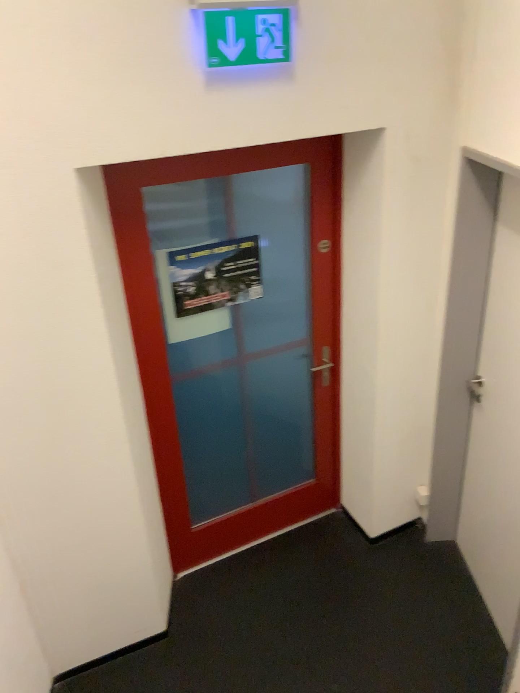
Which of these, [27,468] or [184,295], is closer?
[27,468]

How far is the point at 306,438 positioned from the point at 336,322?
74 centimetres

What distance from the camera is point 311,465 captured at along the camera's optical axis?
3.20 meters

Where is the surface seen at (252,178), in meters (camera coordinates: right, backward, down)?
(-0.03, -2.39, -0.67)

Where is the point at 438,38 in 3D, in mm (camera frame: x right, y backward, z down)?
(673, -2150, -1126)

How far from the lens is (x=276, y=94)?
1943 millimetres

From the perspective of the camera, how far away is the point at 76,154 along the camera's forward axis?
172 centimetres

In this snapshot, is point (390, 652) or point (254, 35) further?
point (390, 652)

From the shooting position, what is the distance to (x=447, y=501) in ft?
9.38

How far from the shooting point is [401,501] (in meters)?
3.05

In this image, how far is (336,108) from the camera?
6.76 ft

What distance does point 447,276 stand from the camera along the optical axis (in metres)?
2.49

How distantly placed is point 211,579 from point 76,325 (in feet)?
5.46

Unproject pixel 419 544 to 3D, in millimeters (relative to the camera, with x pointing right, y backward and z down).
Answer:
(853, -3047, 1088)

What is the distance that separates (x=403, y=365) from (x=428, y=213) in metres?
0.73

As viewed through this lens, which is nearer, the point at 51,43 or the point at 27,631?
the point at 51,43

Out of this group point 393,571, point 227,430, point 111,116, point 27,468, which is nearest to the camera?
point 111,116

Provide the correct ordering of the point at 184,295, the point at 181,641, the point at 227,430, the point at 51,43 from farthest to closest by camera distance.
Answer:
1. the point at 227,430
2. the point at 181,641
3. the point at 184,295
4. the point at 51,43

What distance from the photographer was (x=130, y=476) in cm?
229

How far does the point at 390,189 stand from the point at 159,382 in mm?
1273

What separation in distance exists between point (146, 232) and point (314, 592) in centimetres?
190

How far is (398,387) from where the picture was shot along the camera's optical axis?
9.12 ft

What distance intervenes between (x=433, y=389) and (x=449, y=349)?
0.26 meters
